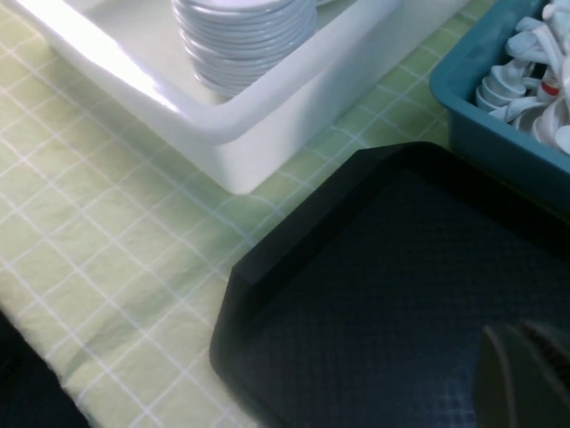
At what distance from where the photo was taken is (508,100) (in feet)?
1.699

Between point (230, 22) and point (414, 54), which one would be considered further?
point (414, 54)

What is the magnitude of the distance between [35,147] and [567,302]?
0.525 metres

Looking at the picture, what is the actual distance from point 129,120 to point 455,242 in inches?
13.86

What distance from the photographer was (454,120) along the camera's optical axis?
0.476m

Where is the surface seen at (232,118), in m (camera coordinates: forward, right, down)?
(0.396, -0.038, -0.069)

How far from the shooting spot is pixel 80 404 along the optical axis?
1.415ft

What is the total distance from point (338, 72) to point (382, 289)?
0.197m

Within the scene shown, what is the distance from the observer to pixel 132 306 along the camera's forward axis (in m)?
0.468

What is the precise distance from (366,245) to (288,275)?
7.7 centimetres

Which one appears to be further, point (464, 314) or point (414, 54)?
point (414, 54)

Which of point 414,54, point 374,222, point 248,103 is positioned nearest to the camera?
point 248,103

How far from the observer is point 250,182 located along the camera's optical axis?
50.8 cm

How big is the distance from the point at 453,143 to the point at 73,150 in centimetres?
37.8

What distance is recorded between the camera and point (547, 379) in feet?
0.274

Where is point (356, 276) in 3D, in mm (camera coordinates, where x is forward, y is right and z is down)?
(471, 63, 55)

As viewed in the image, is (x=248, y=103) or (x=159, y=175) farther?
(x=159, y=175)

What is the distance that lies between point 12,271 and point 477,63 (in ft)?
1.545

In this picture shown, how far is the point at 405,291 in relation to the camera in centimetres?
46.1

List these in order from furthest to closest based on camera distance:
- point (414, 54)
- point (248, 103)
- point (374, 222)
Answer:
point (414, 54), point (374, 222), point (248, 103)

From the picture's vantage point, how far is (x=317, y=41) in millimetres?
432

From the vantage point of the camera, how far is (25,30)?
65.5 centimetres

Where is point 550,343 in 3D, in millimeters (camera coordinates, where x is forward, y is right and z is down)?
(94, 48, 23)
